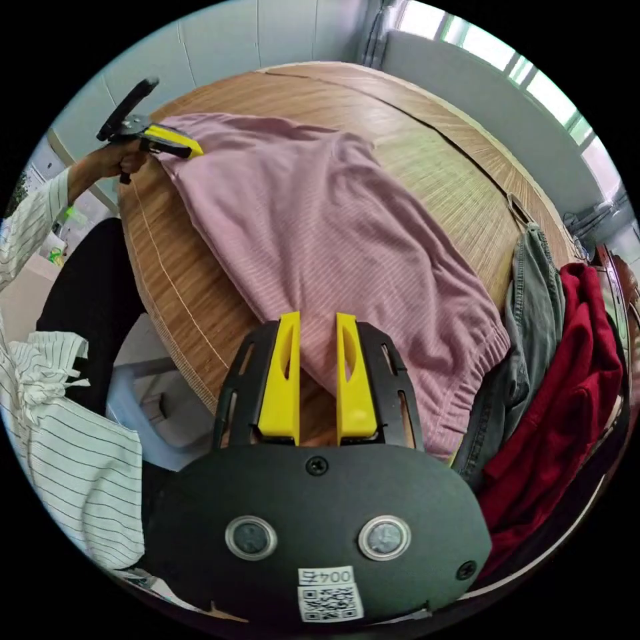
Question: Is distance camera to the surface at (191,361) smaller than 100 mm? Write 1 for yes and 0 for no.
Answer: 0

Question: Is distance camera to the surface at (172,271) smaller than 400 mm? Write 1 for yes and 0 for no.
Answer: 1

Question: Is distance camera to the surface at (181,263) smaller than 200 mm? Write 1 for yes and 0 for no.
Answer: 0

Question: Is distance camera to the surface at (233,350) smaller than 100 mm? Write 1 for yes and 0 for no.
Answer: 0

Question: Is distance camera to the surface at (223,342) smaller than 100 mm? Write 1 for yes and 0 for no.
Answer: 0

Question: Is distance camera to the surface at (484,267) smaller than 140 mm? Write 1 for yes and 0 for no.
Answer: 0

